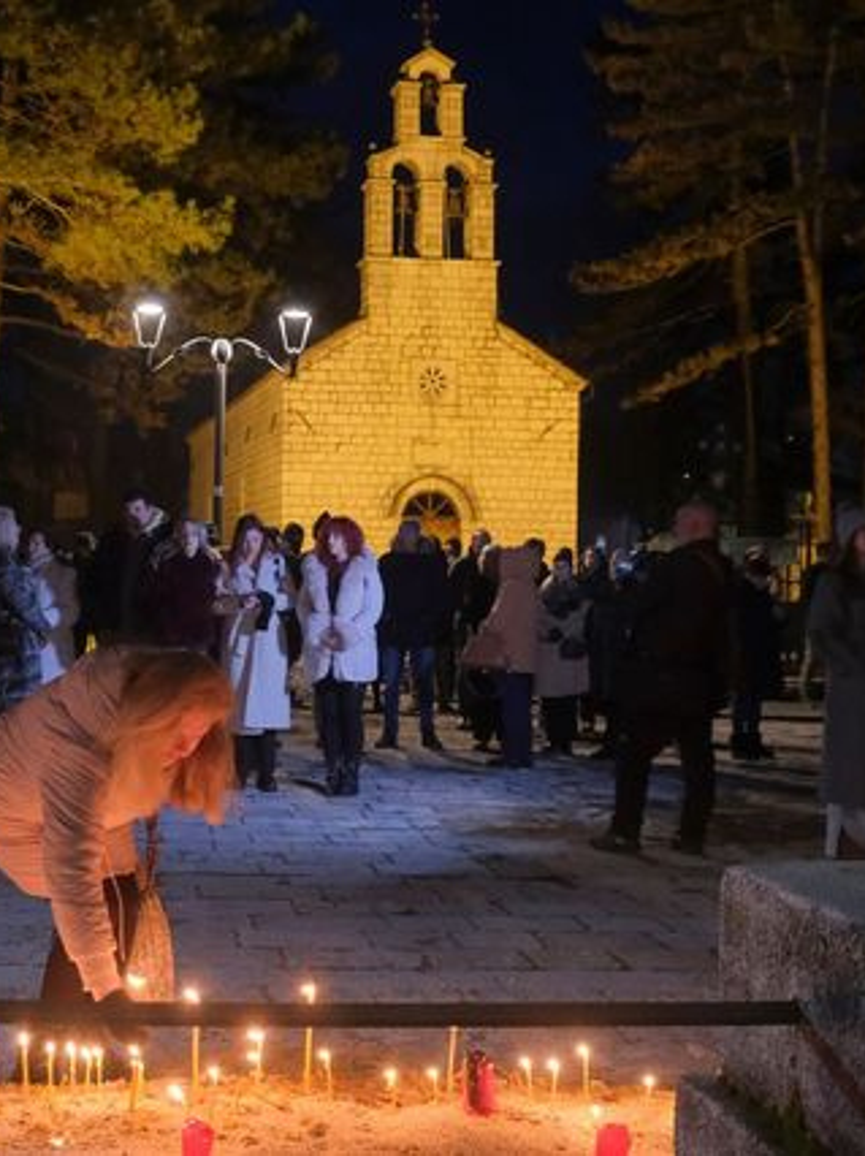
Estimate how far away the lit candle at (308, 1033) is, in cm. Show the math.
Opposite edges: (308, 982), (308, 1085)
True span ~ 29.6 cm
Span in the image = 1085 - 982 = 103 px
Focal length ~ 1670 px
Distance = focal length * true span / span in the image = 1670 * 29.6 / 103 = 479.9 cm
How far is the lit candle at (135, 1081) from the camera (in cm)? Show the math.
Opposite edges: (136, 1044), (135, 1110)
True span ~ 16.8 cm
Span in the image = sqrt((136 - 135)**2 + (1110 - 1044)**2) = 66 px
Distance = focal length * true span / span in the image = 1670 * 16.8 / 66 = 425.1 cm
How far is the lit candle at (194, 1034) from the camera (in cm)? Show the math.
Opposite edges: (193, 987), (193, 1093)
True span ~ 28.4 cm
Span in the image = 1093 - 987 = 106 px
Distance = focal length * true span / span in the image = 1670 * 28.4 / 106 = 447.4 cm
